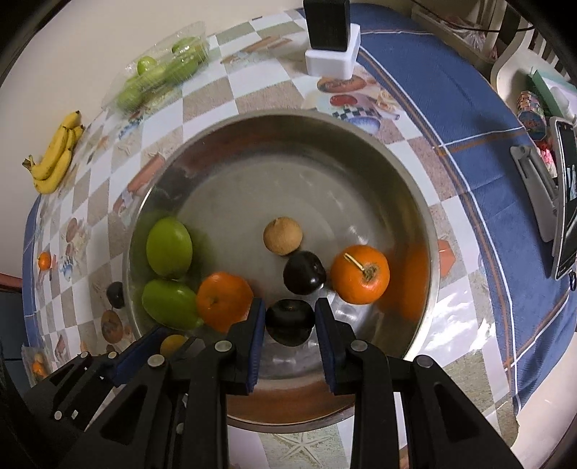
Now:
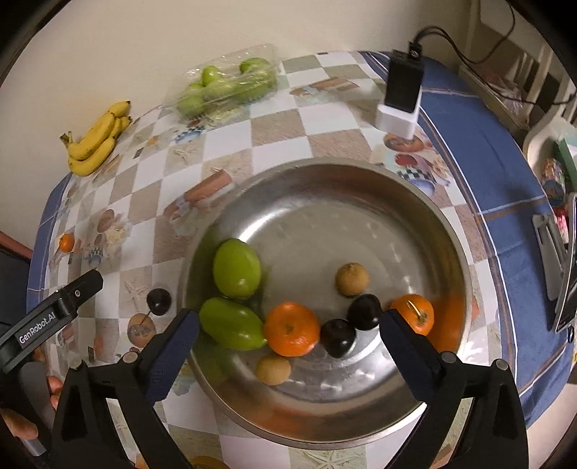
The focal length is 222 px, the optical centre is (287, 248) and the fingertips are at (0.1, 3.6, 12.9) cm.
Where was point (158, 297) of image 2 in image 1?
[116, 290]
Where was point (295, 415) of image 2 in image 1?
[252, 394]
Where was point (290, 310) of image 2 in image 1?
[216, 281]
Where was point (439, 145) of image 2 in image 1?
[384, 81]
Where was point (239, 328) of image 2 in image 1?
[177, 307]
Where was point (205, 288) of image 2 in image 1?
[149, 272]
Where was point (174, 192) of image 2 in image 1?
[120, 187]
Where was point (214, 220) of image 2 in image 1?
[143, 204]
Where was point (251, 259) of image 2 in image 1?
[181, 235]
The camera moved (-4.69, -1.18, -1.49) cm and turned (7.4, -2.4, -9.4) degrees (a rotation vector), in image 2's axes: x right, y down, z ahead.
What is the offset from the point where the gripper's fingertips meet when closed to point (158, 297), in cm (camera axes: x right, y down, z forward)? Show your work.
Match in image 1: (116, 290)
Lens distortion: too large to triangulate
Depth: about 18.6 cm
Right of the camera: about -12.5 cm
Down from the camera: about 4.8 cm
Offset = (right, down, depth) - fingertips = (-12.5, 4.8, 18.6) - (0.1, 3.6, 12.9) = (-12.6, 1.2, 5.7) cm
Between the fingers? no
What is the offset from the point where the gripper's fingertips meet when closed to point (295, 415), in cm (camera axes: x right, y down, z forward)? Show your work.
Match in image 1: (252, 394)
Lens distortion: too large to triangulate
Depth: about 14.0 cm
Right of the camera: about 0.7 cm
Down from the camera: about 13.3 cm
Offset = (right, down, depth) - fingertips = (0.7, 13.3, 14.0) - (0.1, 3.6, 12.9) = (0.6, 9.7, 1.1) cm
Between the fingers? no
